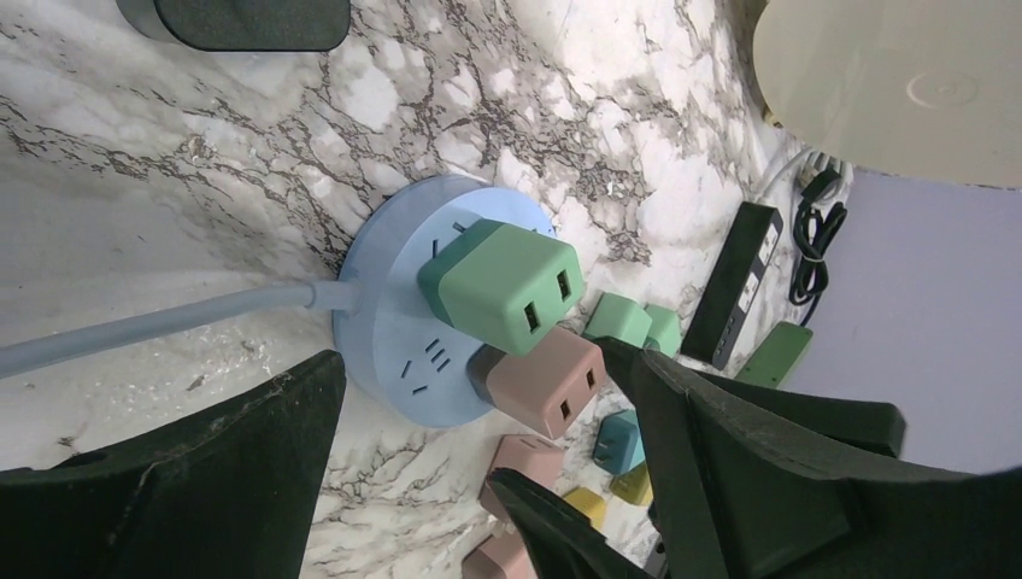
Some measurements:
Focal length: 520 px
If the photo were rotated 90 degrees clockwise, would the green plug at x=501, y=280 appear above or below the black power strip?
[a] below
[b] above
[b] above
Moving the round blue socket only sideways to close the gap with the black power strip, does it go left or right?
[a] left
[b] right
[b] right
